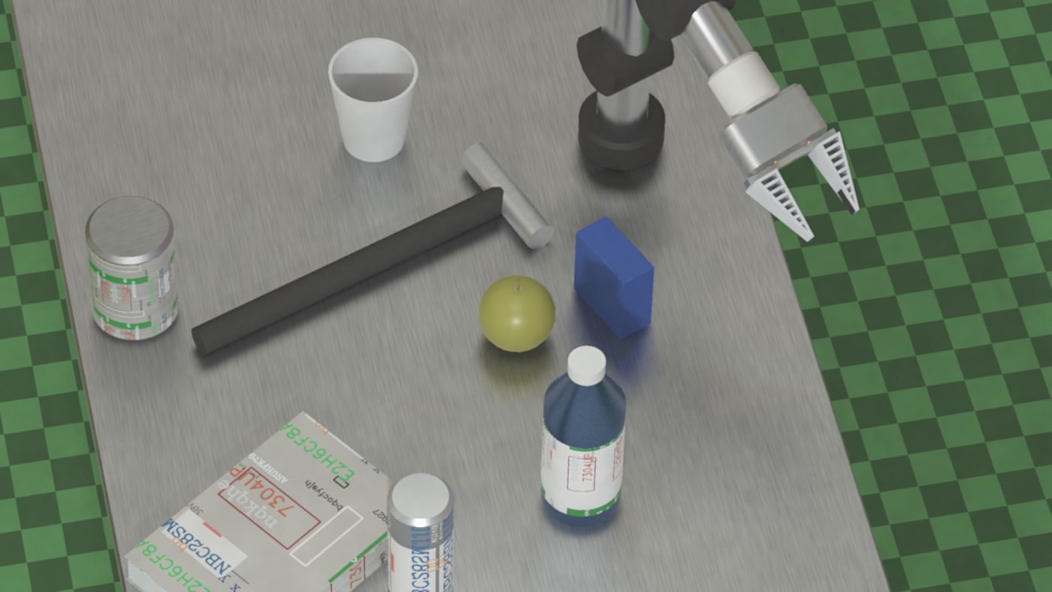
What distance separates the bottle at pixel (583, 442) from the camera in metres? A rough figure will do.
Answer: 3.7 meters.
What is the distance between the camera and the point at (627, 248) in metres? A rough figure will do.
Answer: 3.9 meters.
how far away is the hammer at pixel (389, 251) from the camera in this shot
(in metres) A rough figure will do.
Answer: 4.0 meters.
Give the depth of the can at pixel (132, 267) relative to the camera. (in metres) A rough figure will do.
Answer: 3.9 meters.
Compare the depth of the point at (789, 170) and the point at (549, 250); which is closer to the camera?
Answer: The point at (549, 250).
